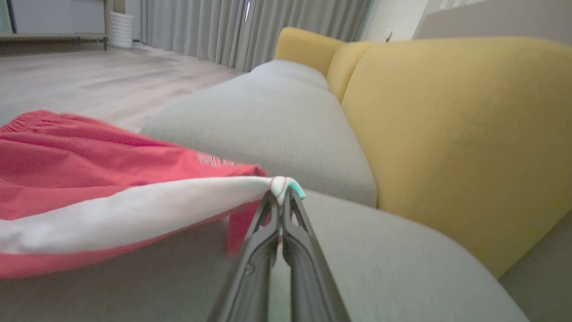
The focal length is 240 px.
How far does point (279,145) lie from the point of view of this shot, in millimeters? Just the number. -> 531
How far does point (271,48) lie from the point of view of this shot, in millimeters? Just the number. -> 3371
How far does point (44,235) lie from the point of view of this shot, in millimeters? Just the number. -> 126
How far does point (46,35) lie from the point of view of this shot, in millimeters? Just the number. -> 1823
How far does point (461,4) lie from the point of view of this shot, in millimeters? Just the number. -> 1348
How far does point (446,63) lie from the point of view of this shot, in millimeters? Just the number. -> 512
